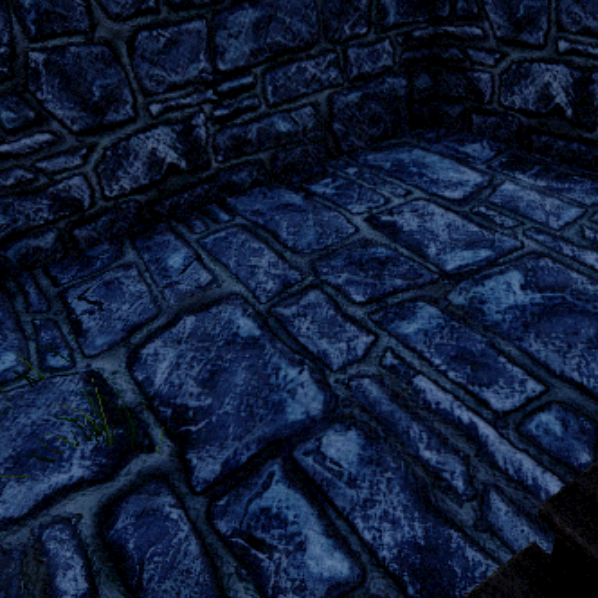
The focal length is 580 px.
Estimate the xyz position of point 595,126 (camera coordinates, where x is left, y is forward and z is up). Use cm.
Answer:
(-264, 515, 156)

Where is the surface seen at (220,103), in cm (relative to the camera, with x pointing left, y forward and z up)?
(74, 522, 186)

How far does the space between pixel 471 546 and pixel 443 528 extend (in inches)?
5.1

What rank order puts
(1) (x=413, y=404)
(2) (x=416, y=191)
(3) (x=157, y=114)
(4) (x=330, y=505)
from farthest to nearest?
(2) (x=416, y=191) > (3) (x=157, y=114) > (1) (x=413, y=404) > (4) (x=330, y=505)

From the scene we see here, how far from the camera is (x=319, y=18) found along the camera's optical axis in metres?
5.35

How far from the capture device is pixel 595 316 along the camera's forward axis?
3.83m

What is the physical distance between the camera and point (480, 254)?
4.51 meters

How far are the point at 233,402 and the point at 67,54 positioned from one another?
3047 mm

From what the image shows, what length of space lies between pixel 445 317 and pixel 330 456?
1333 mm

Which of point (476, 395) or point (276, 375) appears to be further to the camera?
point (276, 375)

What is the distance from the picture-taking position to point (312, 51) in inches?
216

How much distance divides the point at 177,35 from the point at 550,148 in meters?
3.72

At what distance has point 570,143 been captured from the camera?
543 centimetres

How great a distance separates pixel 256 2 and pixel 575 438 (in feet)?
13.9

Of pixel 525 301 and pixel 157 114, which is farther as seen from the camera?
pixel 157 114

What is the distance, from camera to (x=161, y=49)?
469cm

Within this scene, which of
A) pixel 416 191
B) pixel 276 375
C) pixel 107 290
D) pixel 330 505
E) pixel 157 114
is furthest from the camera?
pixel 416 191

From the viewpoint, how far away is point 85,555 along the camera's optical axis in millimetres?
2870

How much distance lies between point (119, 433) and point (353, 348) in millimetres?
1523

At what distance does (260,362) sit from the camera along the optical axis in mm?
3799

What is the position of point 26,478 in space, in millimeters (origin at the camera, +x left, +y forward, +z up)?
(1511, 3257, -969)

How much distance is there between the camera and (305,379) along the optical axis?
365 cm

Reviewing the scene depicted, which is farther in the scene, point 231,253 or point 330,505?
point 231,253
